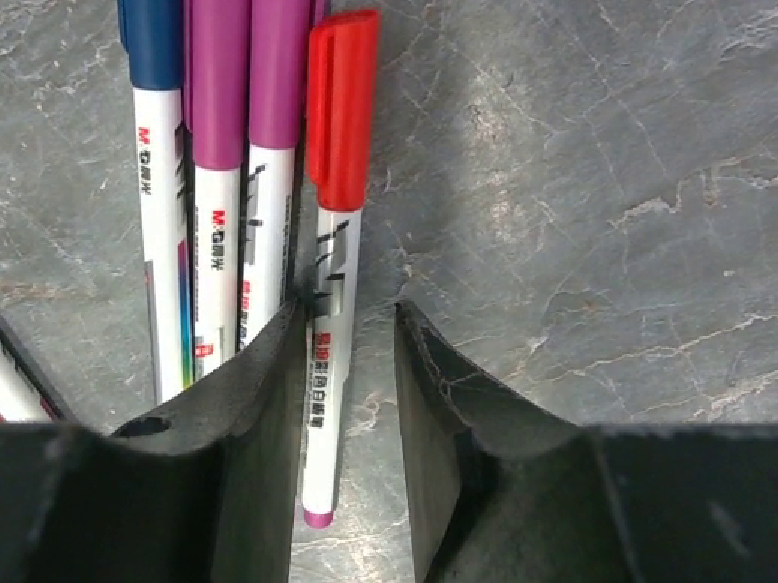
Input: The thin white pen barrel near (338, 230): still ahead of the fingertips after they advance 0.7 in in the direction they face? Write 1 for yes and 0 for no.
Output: 0
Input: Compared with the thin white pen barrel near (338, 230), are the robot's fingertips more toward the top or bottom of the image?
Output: bottom
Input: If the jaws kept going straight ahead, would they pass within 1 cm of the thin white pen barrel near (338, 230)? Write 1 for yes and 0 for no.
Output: 0
